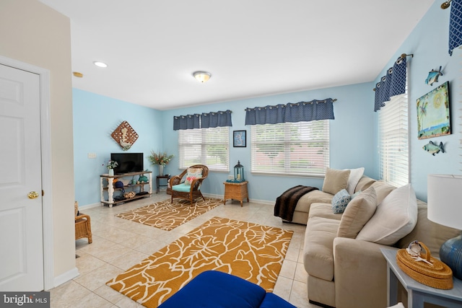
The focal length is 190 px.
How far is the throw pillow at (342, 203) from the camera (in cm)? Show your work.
Edge pixels: (347, 190), (333, 212)
Actual span ≈ 35.0 cm
Apparent span = √((347 − 333)² + (212 − 190)²) = 26 px
Distance from the camera = focal length × actual span ÷ apparent span = 190 × 35.0 ÷ 26 = 255.8 cm
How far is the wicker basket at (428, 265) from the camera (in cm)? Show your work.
Edge pixels: (403, 248), (448, 289)
Actual span ≈ 33.2 cm
Apparent span = √((448 − 403)² + (289 − 248)²) = 61 px
Distance from the camera = focal length × actual span ÷ apparent span = 190 × 33.2 ÷ 61 = 103.4 cm
